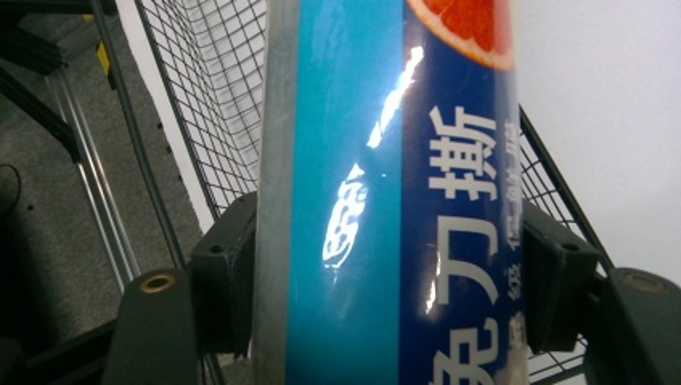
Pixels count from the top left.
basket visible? yes
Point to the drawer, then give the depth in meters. drawer not visible
